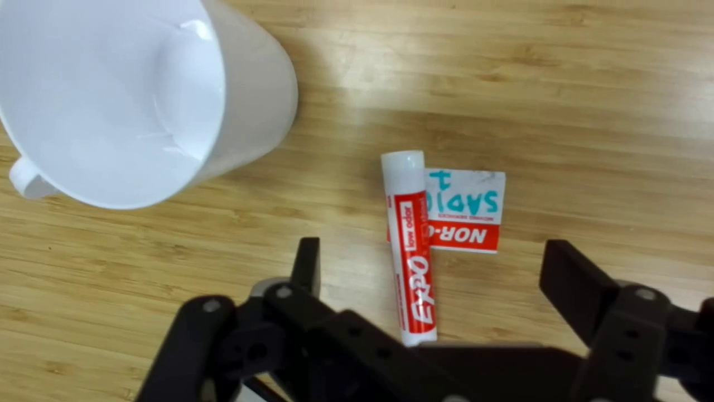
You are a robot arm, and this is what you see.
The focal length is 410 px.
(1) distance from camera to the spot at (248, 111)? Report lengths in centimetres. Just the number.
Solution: 13.1
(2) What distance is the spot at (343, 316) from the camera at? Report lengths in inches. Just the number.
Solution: 3.8
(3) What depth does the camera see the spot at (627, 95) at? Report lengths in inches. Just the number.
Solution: 6.8
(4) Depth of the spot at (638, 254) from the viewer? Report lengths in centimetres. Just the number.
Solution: 18.7
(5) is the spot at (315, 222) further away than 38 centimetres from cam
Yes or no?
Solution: no
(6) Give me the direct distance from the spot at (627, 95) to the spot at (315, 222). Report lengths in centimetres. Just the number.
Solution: 14.9
